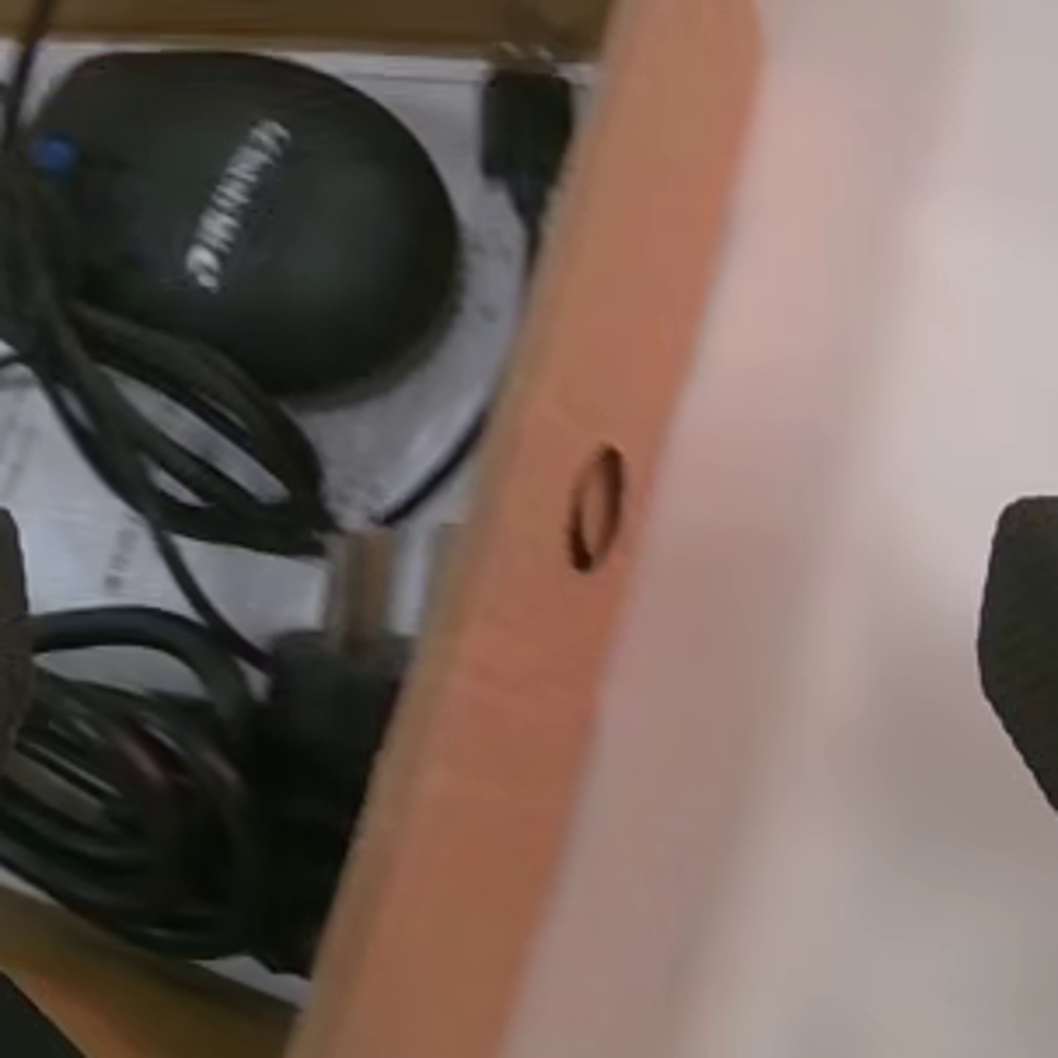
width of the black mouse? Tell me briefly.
About 1.8 inches.

